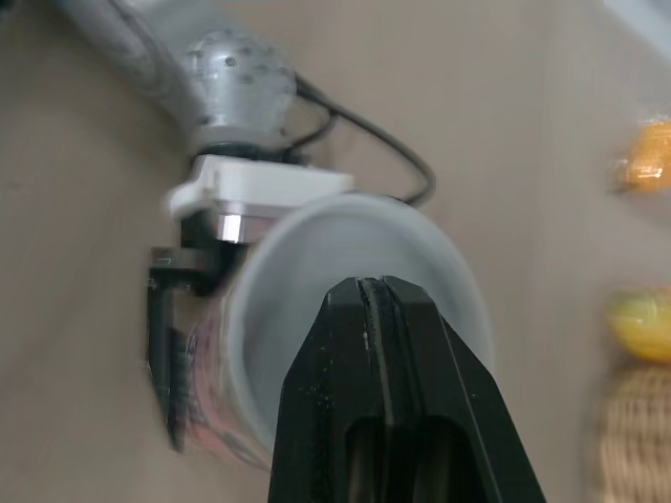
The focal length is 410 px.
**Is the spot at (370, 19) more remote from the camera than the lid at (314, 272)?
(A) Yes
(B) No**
A

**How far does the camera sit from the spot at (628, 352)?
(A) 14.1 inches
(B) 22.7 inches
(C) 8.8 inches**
A

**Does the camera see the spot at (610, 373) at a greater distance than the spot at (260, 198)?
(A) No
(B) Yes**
B

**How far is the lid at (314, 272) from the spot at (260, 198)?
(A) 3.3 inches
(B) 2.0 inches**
B

